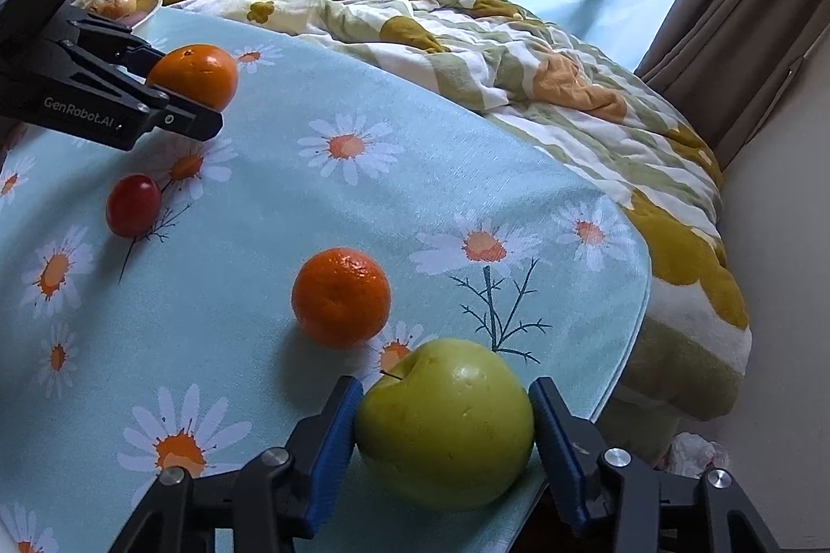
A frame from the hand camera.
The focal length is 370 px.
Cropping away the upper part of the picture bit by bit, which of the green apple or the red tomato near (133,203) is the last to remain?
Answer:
the green apple
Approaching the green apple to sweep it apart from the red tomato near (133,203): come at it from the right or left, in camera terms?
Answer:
left
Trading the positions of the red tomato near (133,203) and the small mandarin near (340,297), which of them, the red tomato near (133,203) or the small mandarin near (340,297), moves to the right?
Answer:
the red tomato
